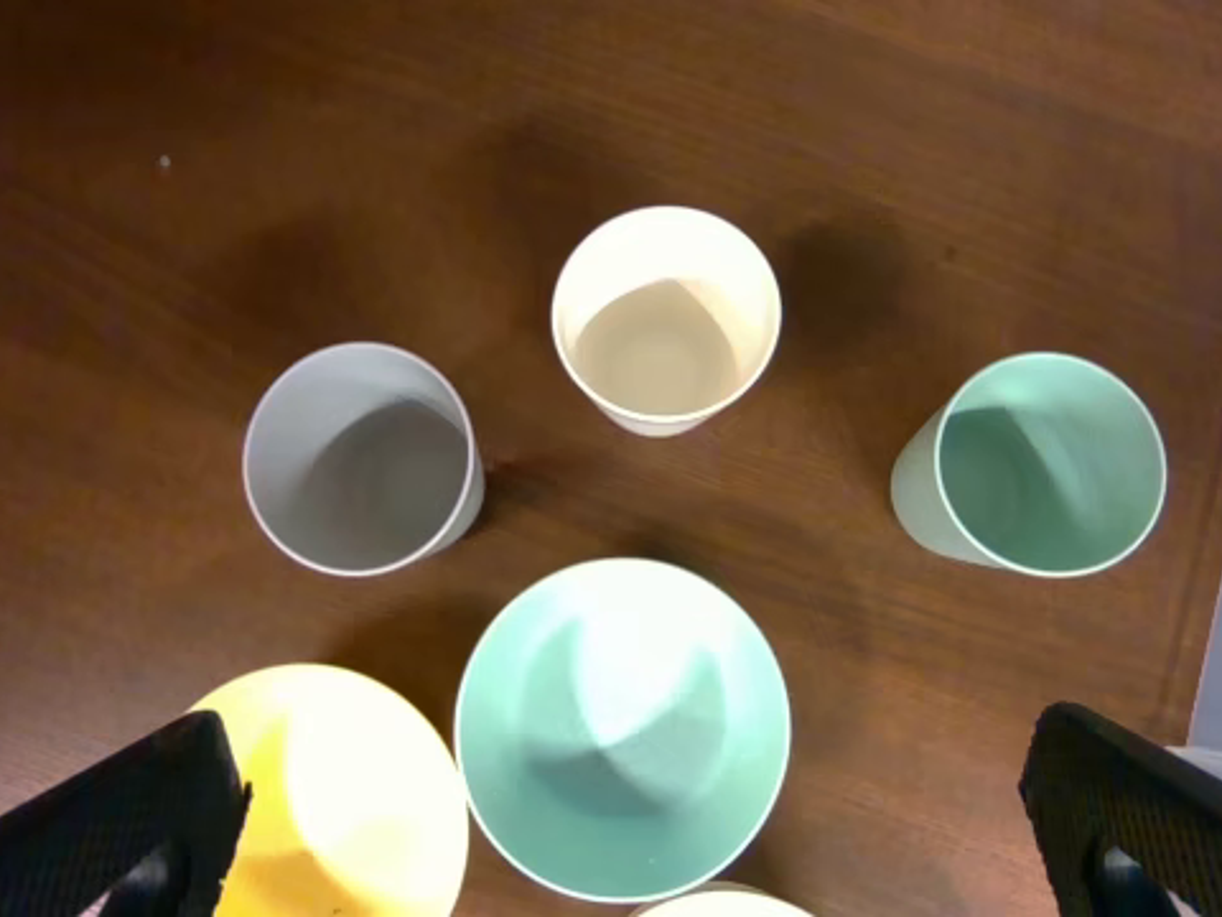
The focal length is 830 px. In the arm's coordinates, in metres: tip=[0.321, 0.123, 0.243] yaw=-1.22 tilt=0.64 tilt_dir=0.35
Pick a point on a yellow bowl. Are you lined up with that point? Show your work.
Yellow bowl: at (352, 844)
Spot straight below the gripper: (635, 652)
Gap right in the image ≈ -0.114 m
Gap up in the image ≈ -0.078 m
Image right, in the arm's axes = (cos(yaw), sin(yaw)) = (cos(-1.22), sin(-1.22)) = (0.344, -0.939)
Image up, in the arm's axes = (-sin(yaw), cos(yaw)) = (0.939, 0.344)
Move = gap right × image right + gap up × image up = -0.114 × (0.344, -0.939) + (-0.078) × (0.939, 0.344) = (-0.112, 0.080) m
Target = tip + move = (0.321, 0.123) + (-0.112, 0.080) = (0.209, 0.203) m
Distance to move = √((-0.112)² + 0.080²) = 0.138 m
Lined up (within 0.02 m)? 0.138 ≥ 0.02, so no
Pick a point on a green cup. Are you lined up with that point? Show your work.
Green cup: at (1032, 467)
Spot straight below the gripper: (635, 652)
Gap right in the image ≈ 0.165 m
Gap up in the image ≈ 0.077 m
Image right, in the arm's axes = (cos(yaw), sin(yaw)) = (cos(-1.22), sin(-1.22)) = (0.344, -0.939)
Image up, in the arm's axes = (-sin(yaw), cos(yaw)) = (0.939, 0.344)
Move = gap right × image right + gap up × image up = 0.165 × (0.344, -0.939) + 0.077 × (0.939, 0.344) = (0.129, -0.128) m
Target = tip + move = (0.321, 0.123) + (0.129, -0.128) = (0.450, -0.005) m
Distance to move = √(0.129² + (-0.128)²) = 0.182 m
Lined up (within 0.02 m)? 0.182 ≥ 0.02, so no
